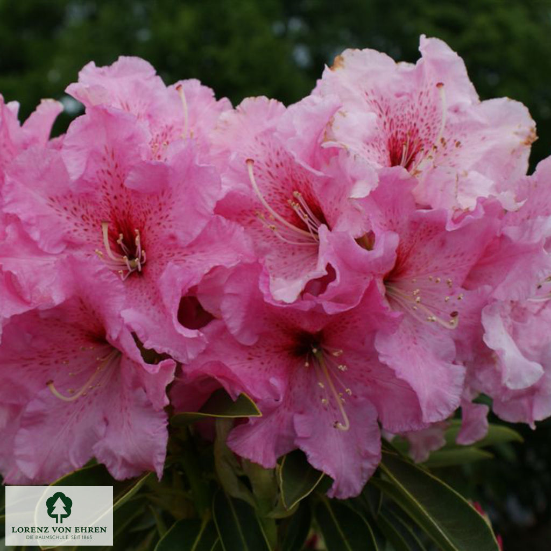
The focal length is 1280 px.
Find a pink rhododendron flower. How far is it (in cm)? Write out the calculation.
Location: (307, 382)
Opposite edges: (221, 310), (378, 439)
Size in the image = sqrt((378 - 221)^2 + (439 - 310)^2) = 203 px
Actual size: about 8.1 cm
Depth = focal length * actual size / size in the image = 1280 * 8.1 / 203 = 51.1 cm
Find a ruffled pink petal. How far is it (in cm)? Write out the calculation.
Location: (425, 365)
Opposite edges: (399, 325), (453, 410)
Size in the image = sqrt((453 - 399)^2 + (410 - 325)^2) = 101 px
Actual size: about 3.9 cm
Depth = focal length * actual size / size in the image = 1280 * 3.9 / 101 = 49.4 cm
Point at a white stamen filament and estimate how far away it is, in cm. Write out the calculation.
Location: (295, 207)
Opposite edges: (246, 162), (317, 238)
Size in the image = sqrt((317 - 246)^2 + (238 - 162)^2) = 104 px
Actual size: about 4.3 cm
Depth = focal length * actual size / size in the image = 1280 * 4.3 / 104 = 52.9 cm
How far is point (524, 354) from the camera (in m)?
0.510
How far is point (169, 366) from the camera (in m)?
0.476
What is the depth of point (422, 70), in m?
0.535
